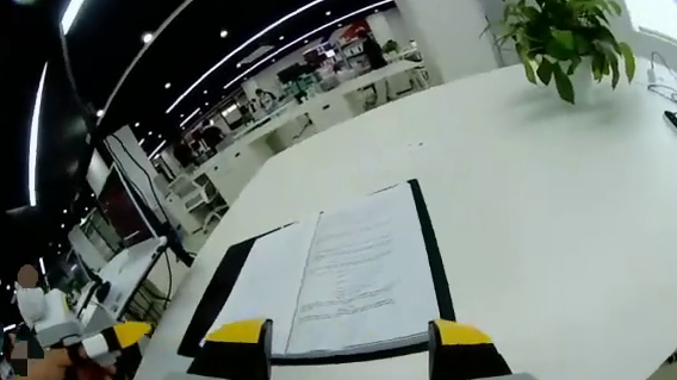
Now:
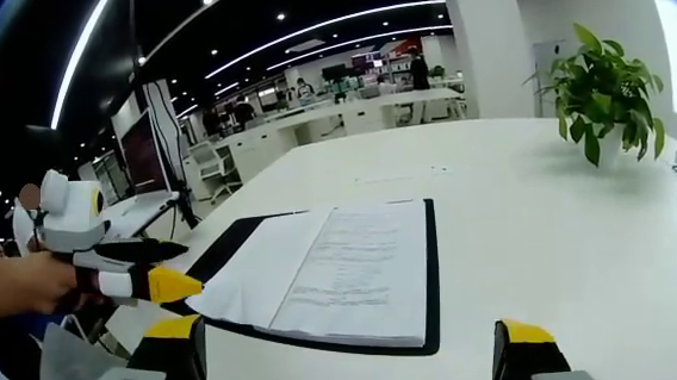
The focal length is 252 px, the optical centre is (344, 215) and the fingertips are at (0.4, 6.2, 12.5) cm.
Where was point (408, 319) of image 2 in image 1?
[420, 313]
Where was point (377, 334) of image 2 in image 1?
[394, 335]
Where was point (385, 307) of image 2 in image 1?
[395, 306]
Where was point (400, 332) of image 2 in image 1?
[416, 328]
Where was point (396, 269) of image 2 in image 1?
[396, 262]
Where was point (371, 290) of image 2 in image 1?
[376, 290]
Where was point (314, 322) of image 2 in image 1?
[328, 337]
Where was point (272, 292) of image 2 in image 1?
[281, 315]
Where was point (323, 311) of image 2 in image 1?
[334, 324]
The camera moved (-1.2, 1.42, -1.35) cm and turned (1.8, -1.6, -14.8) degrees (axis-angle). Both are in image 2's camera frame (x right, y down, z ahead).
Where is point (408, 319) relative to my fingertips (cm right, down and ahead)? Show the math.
Same point in image 1: (420, 313)
Lens distortion: small
Without the rotation = (420, 313) rotated by (-1.8, 1.6, 14.8) degrees = (399, 340)
Disparity in y = 340 - 319 = 21 px
Pixels from centre = 340 - 215 = 125 px
Depth = (focal length * move down - pixels from centre * move ahead) / disparity = (252 * 1.42 - 125 * (-1.35)) / 21 = (357.84 - (-168.75)) / 21 = 526.59 / 21 = 25.1 cm
Right of the camera ~ 6.9 cm
Down from the camera ~ 11.3 cm
Offset = (right, down, depth) - fingertips = (6.9, 11.3, 25.1) - (0.4, 6.2, 12.5) = (6.5, 5.1, 12.6) cm
Between the fingers? no
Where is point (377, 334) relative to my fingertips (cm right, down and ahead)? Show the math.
Same point in image 1: (394, 335)
Lens distortion: too large to triangulate
Estimated depth ~ 24.0 cm
Right of the camera ~ 3.4 cm
Down from the camera ~ 12.3 cm
Offset = (right, down, depth) - fingertips = (3.4, 12.3, 24.0) - (0.4, 6.2, 12.5) = (3.0, 6.1, 11.5) cm
Between the fingers? no
